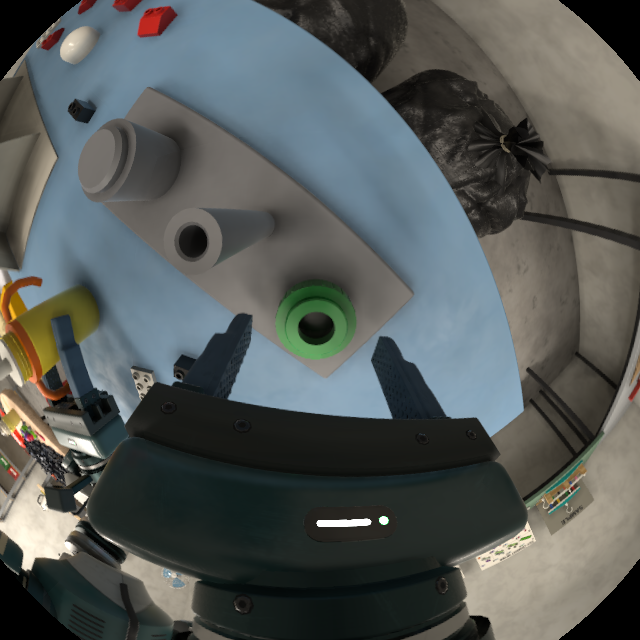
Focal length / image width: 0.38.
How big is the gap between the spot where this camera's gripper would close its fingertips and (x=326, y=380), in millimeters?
88

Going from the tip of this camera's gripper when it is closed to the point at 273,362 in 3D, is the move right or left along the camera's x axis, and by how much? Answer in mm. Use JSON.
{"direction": "left", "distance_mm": 40}

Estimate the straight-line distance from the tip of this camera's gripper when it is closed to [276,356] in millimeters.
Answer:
74

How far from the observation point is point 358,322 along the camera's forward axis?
0.627ft

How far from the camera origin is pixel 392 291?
181 mm

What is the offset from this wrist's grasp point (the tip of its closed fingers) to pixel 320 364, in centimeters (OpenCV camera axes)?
(0.4, 2.7, 5.4)

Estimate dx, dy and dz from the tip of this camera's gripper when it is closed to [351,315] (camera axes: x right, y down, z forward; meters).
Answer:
(0.025, -0.015, 0.016)

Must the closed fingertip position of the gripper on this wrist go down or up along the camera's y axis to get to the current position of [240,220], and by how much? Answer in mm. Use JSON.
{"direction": "up", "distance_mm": 49}

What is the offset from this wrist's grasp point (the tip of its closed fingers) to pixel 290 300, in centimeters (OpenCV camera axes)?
(-1.7, -2.5, 1.0)

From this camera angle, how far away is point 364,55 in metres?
0.31

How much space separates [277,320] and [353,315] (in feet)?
0.18

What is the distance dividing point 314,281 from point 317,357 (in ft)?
0.19

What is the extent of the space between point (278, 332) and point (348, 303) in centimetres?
5.4

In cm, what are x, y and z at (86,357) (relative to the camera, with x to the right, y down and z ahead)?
(-31.0, 5.0, 20.9)

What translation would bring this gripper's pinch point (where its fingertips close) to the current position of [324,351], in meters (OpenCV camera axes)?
(0.006, 0.011, 0.021)

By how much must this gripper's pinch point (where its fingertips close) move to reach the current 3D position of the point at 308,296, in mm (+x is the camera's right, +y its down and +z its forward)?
(-5, -28, 9)

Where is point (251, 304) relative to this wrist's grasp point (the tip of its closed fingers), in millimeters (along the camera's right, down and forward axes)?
(-50, -24, 29)

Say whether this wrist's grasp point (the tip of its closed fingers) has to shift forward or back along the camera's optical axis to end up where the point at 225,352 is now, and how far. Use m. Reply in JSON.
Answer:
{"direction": "back", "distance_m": 0.051}

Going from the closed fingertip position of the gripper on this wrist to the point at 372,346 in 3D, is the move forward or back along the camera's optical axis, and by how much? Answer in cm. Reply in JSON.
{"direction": "forward", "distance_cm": 6.1}

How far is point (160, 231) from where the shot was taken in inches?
5.96
